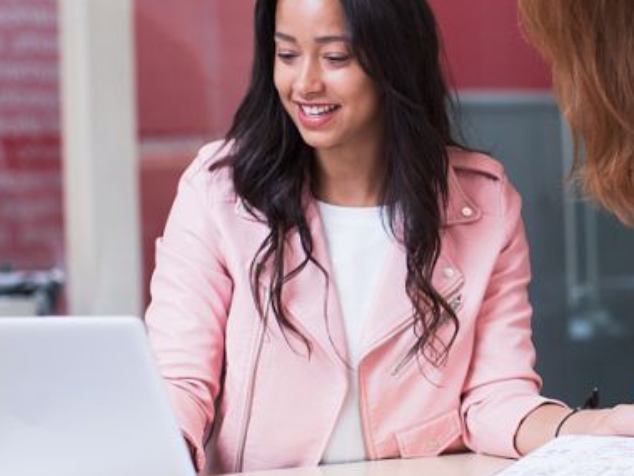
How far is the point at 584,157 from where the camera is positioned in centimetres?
313

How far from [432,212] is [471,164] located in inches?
6.1

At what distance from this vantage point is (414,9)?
298cm

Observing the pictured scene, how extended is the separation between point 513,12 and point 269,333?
2.83m

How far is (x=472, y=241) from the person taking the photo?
291 cm

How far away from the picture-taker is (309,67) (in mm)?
2894

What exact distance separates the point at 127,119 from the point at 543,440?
3257mm

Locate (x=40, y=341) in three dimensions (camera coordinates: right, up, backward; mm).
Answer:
(-287, -108, -1936)

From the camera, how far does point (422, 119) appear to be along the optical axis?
2912 mm

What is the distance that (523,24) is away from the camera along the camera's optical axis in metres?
3.12

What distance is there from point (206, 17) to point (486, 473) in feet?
11.6

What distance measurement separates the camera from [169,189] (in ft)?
18.7

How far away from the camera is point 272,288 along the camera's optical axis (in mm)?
2796

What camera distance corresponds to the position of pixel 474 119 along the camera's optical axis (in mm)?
5423

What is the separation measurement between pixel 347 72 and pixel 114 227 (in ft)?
9.19

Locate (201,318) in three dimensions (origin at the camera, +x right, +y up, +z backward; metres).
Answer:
(-0.18, -0.12, -2.82)

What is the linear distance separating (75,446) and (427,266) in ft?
3.14

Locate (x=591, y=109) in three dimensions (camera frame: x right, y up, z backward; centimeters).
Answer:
(46, 21, -304)
